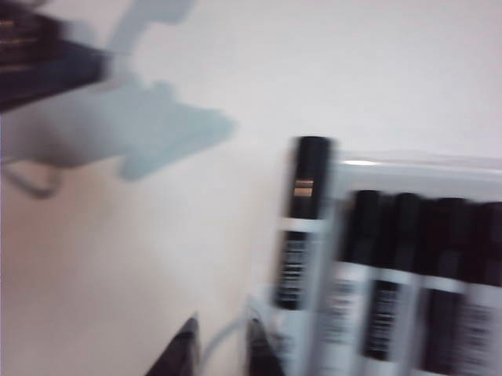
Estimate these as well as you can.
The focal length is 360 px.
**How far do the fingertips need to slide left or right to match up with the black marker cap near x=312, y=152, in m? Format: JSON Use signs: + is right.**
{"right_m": 0.032}

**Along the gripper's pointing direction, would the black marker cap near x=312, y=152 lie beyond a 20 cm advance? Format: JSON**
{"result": false}

